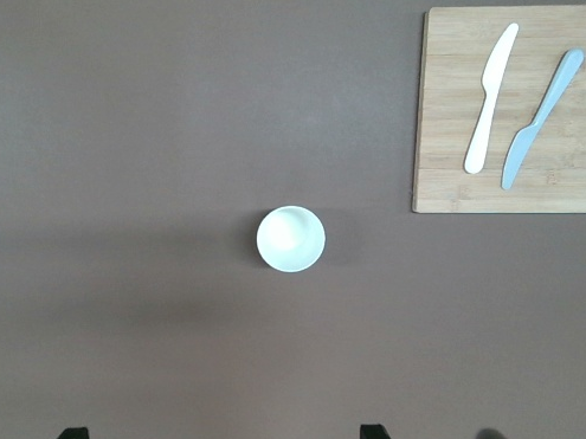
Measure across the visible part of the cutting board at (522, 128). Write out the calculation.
Real span: about 24.0 cm
Endpoints: (522, 7), (522, 212)
Span in pixels = 212 - 7 = 205 px
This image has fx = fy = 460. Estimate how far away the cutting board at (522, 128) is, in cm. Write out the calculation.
Distance from the camera = focal length * real span / span in pixels = 460 * 24.0 / 205 = 53.9 cm
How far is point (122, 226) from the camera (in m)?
0.599
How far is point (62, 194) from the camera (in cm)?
59.1
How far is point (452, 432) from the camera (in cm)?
65.9
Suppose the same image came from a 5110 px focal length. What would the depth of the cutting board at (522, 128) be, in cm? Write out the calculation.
Distance from the camera = focal length * real span / span in pixels = 5110 * 24.0 / 205 = 598.2 cm
